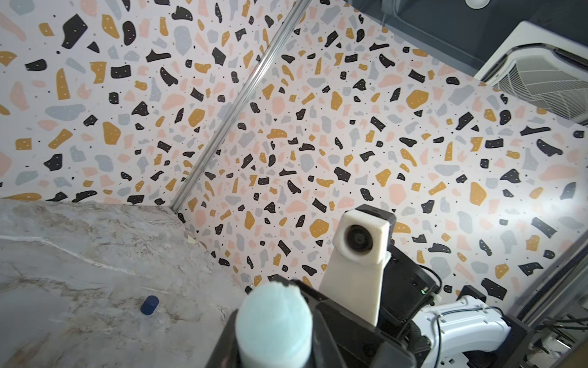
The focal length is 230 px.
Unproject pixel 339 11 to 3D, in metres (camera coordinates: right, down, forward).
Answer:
(0.151, -0.550, 0.824)

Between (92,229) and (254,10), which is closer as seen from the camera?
(92,229)

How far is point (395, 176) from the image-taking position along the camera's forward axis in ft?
2.445

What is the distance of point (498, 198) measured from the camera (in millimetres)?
676

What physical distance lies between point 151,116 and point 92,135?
144 millimetres

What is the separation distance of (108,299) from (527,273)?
0.997 metres

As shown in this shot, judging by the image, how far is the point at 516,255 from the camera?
64.5cm

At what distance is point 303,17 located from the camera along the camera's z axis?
33.21 inches

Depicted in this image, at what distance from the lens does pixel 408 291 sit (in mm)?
223

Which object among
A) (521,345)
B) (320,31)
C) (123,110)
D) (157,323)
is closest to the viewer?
(521,345)

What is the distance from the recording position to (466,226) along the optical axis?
685 mm

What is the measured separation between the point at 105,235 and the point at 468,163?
100.0 centimetres

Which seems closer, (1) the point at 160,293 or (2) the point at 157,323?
(2) the point at 157,323

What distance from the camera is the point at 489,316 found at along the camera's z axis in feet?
1.159

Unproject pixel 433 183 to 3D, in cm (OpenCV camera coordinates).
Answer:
(42.2, 0.3, 72.1)

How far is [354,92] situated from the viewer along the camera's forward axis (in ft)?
2.618

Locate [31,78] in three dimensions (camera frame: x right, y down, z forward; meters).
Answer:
(-0.471, -0.178, 0.386)

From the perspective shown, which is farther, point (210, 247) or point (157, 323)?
point (210, 247)

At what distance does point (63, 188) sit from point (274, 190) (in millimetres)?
576

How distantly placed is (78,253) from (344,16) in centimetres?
98.2

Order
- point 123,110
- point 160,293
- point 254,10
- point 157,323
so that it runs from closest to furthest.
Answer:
point 157,323, point 160,293, point 123,110, point 254,10

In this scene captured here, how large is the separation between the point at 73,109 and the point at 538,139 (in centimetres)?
115.4

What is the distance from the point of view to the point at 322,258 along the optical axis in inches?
29.43
